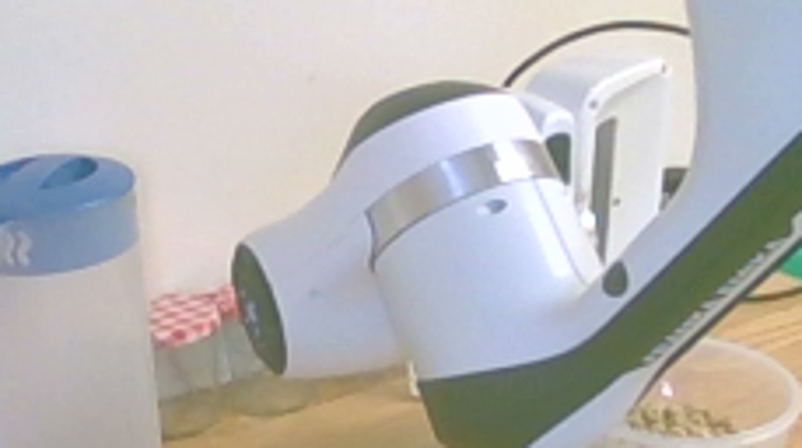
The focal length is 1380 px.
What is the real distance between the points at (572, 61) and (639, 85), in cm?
3.8
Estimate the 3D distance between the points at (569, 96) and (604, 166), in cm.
5.3
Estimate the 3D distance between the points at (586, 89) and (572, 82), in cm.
1.2
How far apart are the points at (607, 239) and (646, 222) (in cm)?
2.8
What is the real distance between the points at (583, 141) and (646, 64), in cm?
5.7
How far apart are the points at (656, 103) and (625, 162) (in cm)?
3.6
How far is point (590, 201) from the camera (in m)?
0.758
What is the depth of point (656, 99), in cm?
75.0
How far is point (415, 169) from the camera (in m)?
0.609
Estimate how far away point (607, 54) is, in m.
0.749
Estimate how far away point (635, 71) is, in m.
0.731
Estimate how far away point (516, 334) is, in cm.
58.1
